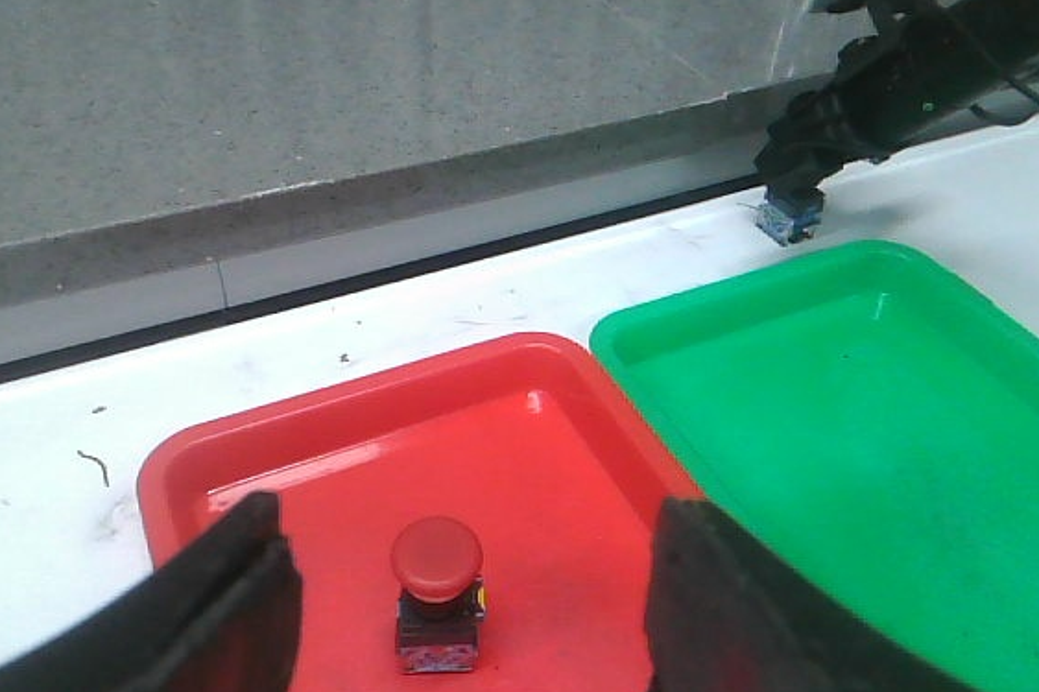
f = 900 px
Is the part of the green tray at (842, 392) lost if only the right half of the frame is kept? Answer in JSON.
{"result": "no"}
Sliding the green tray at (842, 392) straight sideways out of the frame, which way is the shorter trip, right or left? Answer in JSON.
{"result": "right"}
